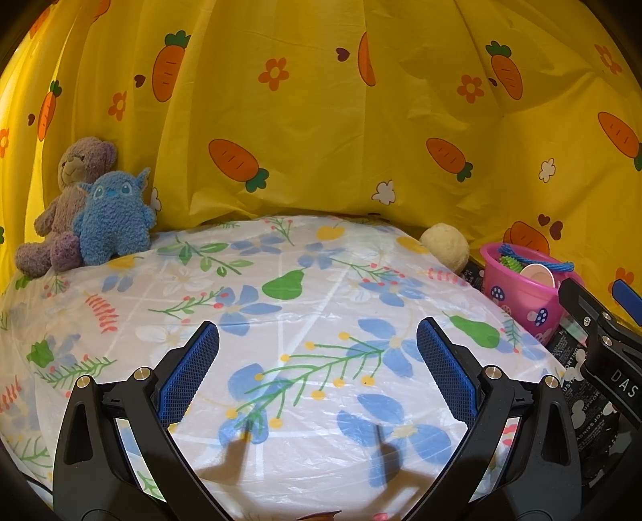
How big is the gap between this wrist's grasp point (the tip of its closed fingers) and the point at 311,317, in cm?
18.0

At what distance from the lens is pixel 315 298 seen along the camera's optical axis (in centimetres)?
34.3

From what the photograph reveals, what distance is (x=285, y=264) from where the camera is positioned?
0.431m

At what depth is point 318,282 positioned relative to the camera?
38.5 centimetres

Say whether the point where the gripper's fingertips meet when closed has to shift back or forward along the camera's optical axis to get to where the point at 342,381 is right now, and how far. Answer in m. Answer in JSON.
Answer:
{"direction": "forward", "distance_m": 0.087}

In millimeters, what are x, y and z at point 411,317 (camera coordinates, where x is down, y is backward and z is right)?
(86, -314, 129)

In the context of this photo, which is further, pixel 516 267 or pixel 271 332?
pixel 516 267

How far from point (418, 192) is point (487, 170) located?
26.3cm

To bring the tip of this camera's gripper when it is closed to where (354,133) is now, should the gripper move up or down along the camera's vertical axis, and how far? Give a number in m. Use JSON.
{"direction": "up", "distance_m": 0.285}

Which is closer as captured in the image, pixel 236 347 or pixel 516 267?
pixel 236 347

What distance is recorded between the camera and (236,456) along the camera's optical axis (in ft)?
0.445

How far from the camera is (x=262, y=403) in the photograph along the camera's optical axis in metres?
0.188

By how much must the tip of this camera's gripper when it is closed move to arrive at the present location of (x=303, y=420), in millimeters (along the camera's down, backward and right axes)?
(108, -46, -12)

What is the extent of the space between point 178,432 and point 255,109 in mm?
592

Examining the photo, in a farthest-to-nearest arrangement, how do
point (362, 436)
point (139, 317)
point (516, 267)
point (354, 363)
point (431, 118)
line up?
point (431, 118) → point (516, 267) → point (139, 317) → point (354, 363) → point (362, 436)

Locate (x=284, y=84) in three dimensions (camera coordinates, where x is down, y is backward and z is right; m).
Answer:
(-0.375, -0.437, -0.072)

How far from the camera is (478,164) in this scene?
580mm

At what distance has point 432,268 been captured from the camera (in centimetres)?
43.8

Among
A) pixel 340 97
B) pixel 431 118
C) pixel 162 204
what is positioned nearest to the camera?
pixel 340 97

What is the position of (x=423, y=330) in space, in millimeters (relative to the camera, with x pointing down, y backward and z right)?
(35, -103, 49)

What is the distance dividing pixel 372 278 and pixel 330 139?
29.6 cm

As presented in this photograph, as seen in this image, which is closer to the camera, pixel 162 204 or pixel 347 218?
pixel 162 204

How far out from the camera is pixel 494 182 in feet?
1.898

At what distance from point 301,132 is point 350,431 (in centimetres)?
52.1

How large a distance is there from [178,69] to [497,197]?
36.21 inches

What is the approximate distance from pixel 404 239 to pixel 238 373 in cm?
45.4

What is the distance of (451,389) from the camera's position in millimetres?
71
